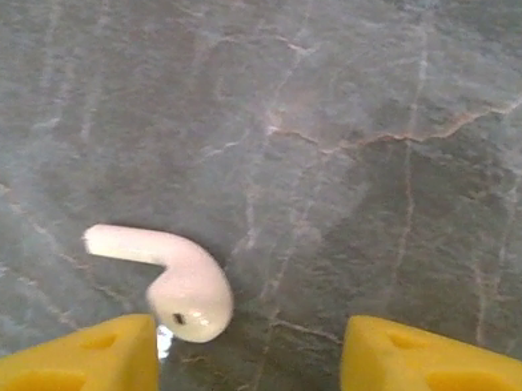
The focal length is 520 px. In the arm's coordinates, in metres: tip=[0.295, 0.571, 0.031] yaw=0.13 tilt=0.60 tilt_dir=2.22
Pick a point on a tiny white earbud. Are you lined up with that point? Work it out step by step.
Tiny white earbud: pixel (191, 299)
Going straight down, the gripper lands at: (262, 330)
Gap right in the picture ≈ -0.011 m
Gap up in the picture ≈ 0.007 m
Picture right, in the arm's axes = (cos(yaw), sin(yaw)) = (cos(0.13), sin(0.13)) = (0.992, 0.130)
Picture up, in the arm's axes = (-sin(yaw), cos(yaw)) = (-0.130, 0.992)
Move = gap right × picture right + gap up × picture up = -0.011 × (0.992, 0.130) + 0.007 × (-0.130, 0.992) = (-0.012, 0.006) m
New position = tip + move = (0.295, 0.571) + (-0.012, 0.006) = (0.283, 0.577) m
Length of the move = √((-0.012)² + 0.006²) = 0.013 m
Lined up (within 0.02 m)? 0.013 < 0.02, so yes
